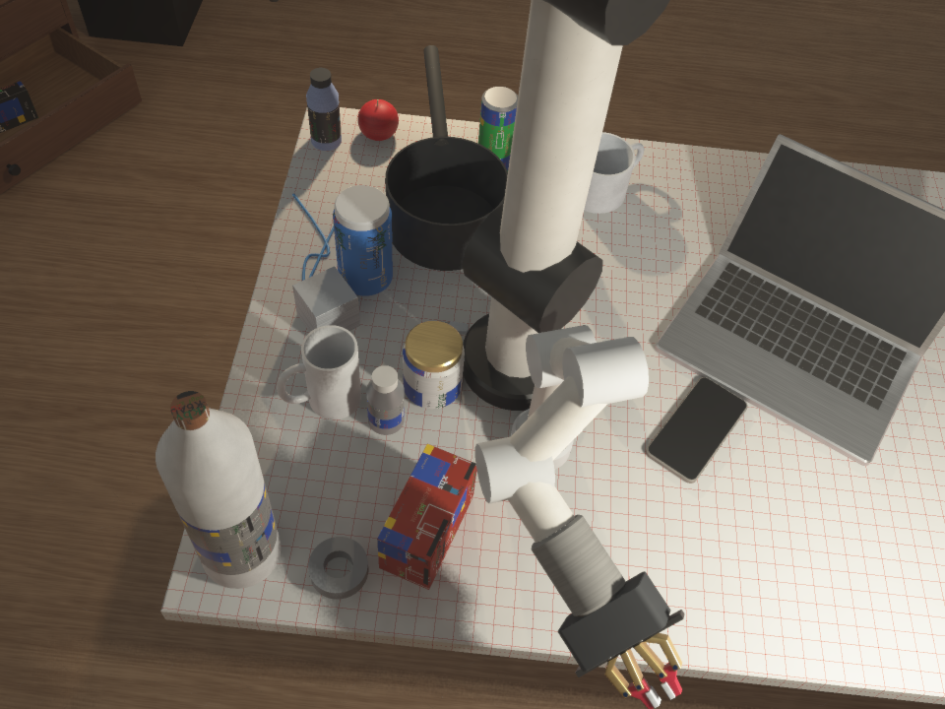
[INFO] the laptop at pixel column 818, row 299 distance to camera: 1.28 m.
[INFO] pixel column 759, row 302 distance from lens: 1.28 m.
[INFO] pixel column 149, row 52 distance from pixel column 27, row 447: 1.23 m.
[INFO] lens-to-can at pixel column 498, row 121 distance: 1.31 m.
